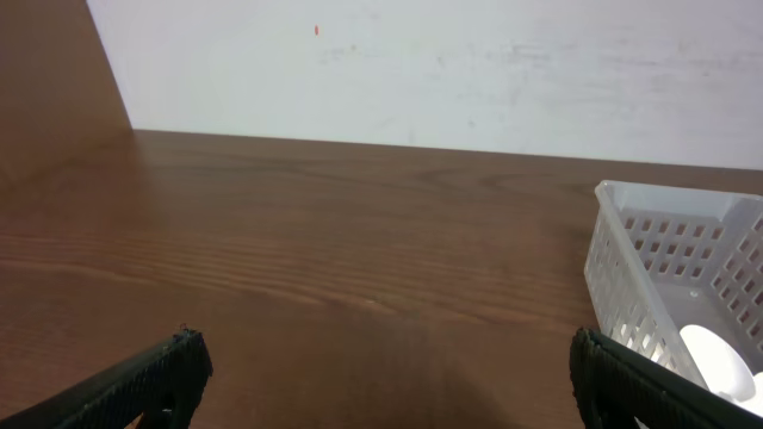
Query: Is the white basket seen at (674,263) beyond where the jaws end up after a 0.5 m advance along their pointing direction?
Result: No.
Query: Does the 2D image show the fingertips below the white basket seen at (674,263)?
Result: Yes.
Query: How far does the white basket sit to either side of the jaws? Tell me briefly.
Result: About 0.257 m right.
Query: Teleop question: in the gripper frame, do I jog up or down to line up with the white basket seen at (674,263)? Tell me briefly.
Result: You'd move down.
